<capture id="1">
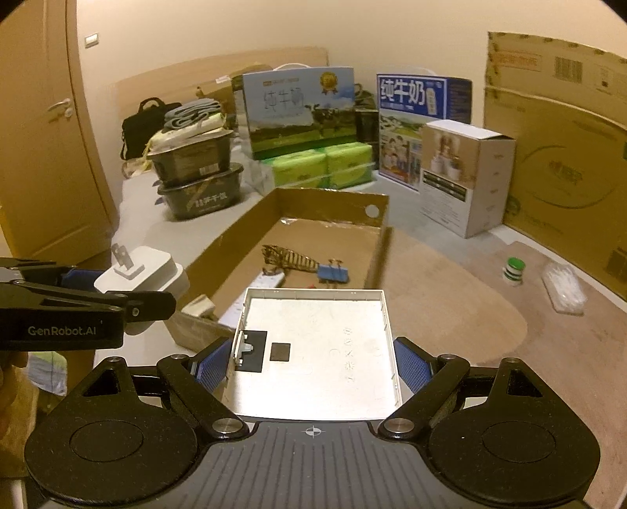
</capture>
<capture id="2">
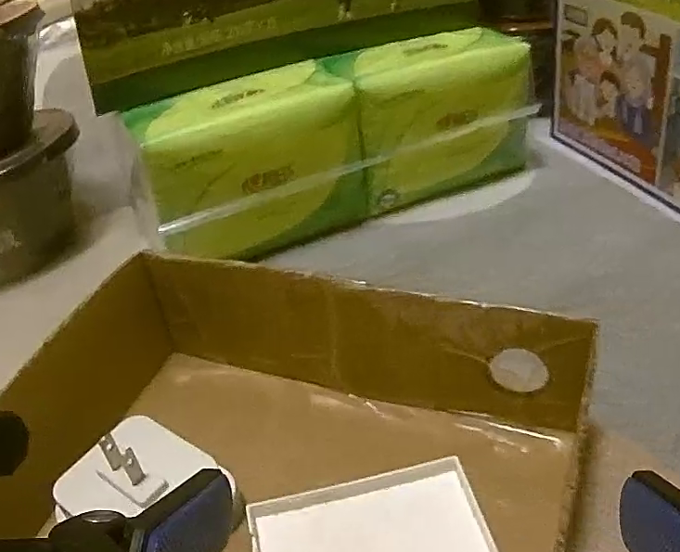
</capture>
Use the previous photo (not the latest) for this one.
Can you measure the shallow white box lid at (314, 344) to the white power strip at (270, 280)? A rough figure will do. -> Roughly 0.25m.
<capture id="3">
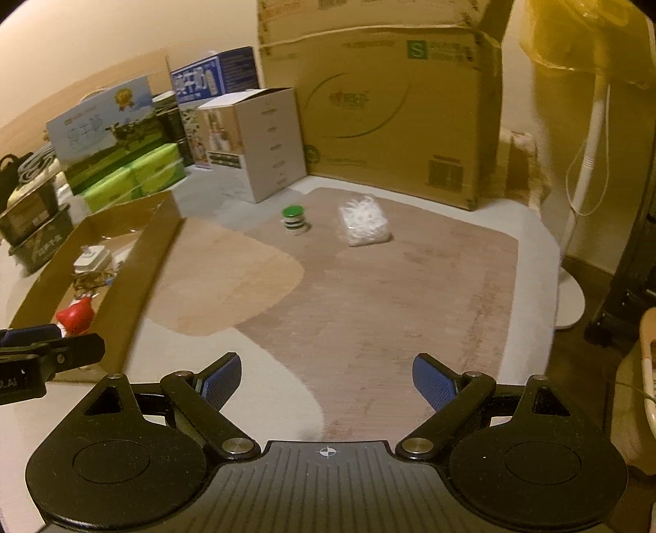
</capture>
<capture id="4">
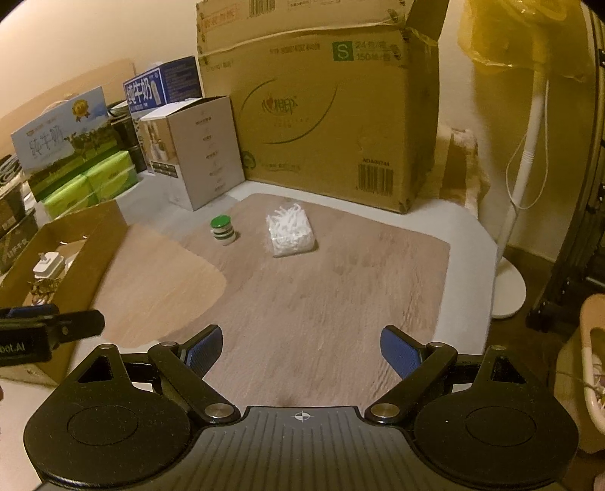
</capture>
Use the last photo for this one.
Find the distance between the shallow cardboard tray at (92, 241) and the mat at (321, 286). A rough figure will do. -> ~0.35m
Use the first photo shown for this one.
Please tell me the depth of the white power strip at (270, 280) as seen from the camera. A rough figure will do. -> Depth: 0.39m.
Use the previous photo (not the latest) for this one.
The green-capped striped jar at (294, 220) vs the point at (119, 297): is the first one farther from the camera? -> Yes.
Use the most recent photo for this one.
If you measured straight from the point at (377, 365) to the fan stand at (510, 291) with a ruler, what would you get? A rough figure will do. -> The distance is about 0.86m.
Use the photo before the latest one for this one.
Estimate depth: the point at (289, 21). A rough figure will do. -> I'd say 0.37m.
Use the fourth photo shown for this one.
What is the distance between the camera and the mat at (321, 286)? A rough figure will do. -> The mat at (321, 286) sits about 0.31m away.
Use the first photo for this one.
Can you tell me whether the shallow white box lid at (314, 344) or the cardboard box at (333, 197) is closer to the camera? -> The shallow white box lid is the nearer one.
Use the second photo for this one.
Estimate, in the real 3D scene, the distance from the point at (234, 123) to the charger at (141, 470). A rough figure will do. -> About 0.20m, straight-line.
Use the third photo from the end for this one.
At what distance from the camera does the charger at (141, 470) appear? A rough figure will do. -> It's 0.25m away.
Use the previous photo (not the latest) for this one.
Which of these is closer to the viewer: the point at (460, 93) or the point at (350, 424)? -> The point at (350, 424) is closer to the camera.
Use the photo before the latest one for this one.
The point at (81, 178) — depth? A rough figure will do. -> Roughly 0.50m.
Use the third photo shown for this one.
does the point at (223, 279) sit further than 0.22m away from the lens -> Yes.
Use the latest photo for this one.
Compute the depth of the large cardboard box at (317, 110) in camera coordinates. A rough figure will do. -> 0.37m or so.
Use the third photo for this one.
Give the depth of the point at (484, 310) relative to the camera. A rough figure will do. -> Its depth is about 0.28m.
